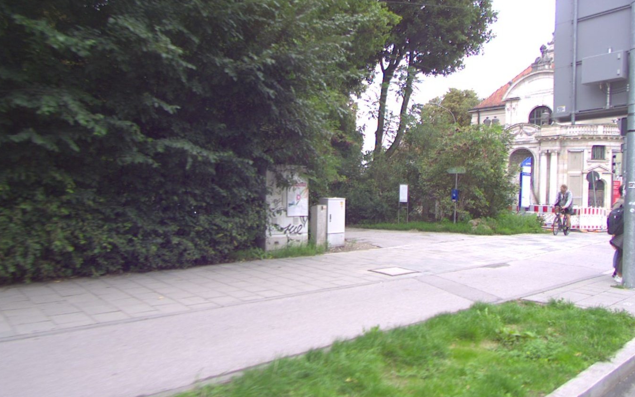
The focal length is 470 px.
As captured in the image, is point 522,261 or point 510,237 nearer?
point 522,261

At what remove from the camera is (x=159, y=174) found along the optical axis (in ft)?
24.3

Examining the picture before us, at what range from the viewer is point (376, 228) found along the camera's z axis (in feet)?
61.8

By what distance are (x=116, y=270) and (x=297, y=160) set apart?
4441 millimetres

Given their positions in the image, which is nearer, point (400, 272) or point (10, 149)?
point (10, 149)

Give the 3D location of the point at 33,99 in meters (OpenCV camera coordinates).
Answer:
(-3.52, -1.19, 5.66)

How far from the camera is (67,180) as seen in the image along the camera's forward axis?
618 cm

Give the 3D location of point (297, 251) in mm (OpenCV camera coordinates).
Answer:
(-442, 1091, 10104)

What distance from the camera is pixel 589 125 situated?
49.8m

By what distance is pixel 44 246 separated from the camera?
6.29 metres

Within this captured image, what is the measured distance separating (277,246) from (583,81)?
664 centimetres

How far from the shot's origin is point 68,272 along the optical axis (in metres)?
6.82

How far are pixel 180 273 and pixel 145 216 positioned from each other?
1239 mm

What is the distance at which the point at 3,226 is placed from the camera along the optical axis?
599 cm

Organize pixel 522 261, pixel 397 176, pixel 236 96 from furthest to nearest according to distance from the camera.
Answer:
1. pixel 397 176
2. pixel 522 261
3. pixel 236 96

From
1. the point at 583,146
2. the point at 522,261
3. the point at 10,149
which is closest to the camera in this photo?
the point at 10,149

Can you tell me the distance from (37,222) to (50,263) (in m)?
0.59

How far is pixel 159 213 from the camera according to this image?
25.2 feet

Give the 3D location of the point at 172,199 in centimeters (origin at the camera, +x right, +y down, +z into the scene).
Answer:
(-242, 1, 769)

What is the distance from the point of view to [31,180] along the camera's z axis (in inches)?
253

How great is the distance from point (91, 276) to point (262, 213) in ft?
10.7

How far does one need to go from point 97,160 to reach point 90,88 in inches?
57.3

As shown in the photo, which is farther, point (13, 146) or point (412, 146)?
point (412, 146)
